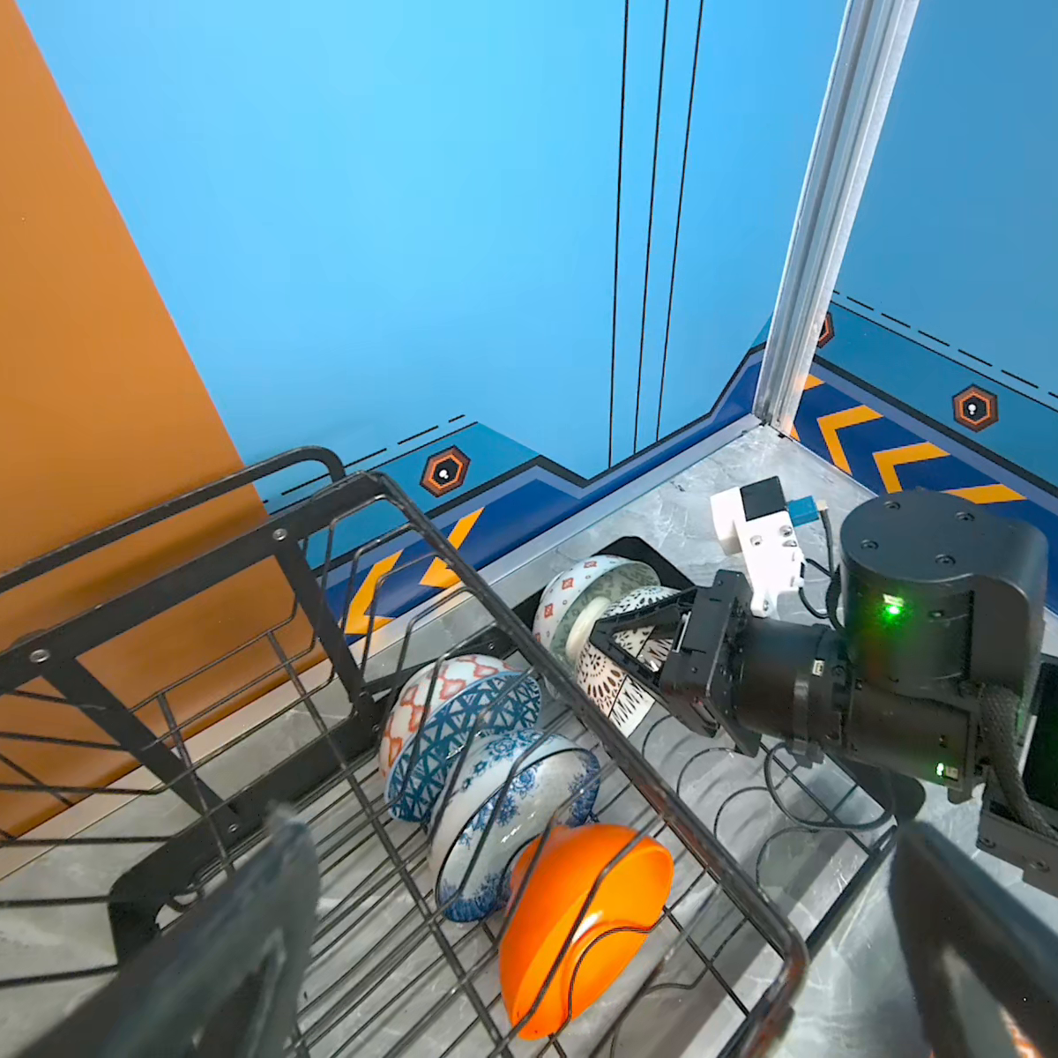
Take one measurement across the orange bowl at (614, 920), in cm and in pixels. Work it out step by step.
Physical size ≈ 8.1 cm
Edges: (511, 888), (628, 964)
Size in pixels = √((628 − 511)² + (964 − 888)²) = 140 px
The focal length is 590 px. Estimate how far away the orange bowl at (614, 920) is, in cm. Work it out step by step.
Depth = focal length × physical size ÷ size in pixels = 590 × 8.1 ÷ 140 = 34.1 cm
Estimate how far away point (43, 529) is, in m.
0.339
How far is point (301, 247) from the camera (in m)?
0.349
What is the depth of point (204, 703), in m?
0.477
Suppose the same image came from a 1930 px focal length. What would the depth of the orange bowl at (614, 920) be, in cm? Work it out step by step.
Depth = focal length × physical size ÷ size in pixels = 1930 × 8.1 ÷ 140 = 111.7 cm
